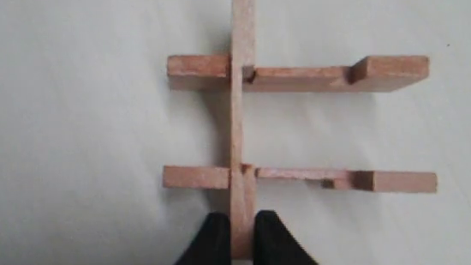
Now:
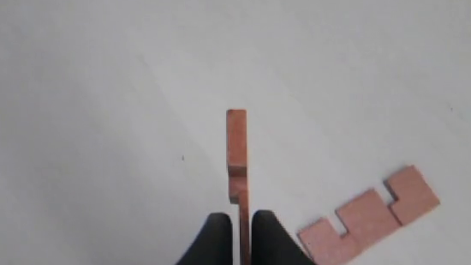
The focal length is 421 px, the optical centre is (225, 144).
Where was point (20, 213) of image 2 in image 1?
out of view
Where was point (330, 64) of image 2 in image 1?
out of view
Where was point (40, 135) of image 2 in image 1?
out of view
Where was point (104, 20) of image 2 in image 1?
out of view
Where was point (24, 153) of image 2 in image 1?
out of view
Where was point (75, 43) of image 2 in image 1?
out of view
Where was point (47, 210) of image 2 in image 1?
out of view
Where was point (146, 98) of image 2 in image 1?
out of view
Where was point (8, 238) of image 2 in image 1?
out of view
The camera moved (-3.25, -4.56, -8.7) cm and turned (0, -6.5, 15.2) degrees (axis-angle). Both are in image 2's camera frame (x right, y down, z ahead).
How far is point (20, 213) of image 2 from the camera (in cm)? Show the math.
Same point in image 1: out of view, so can't triangulate
Depth ≈ 21.6 cm
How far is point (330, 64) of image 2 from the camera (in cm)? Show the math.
Same point in image 1: out of view, so can't triangulate
Depth ≈ 24.6 cm
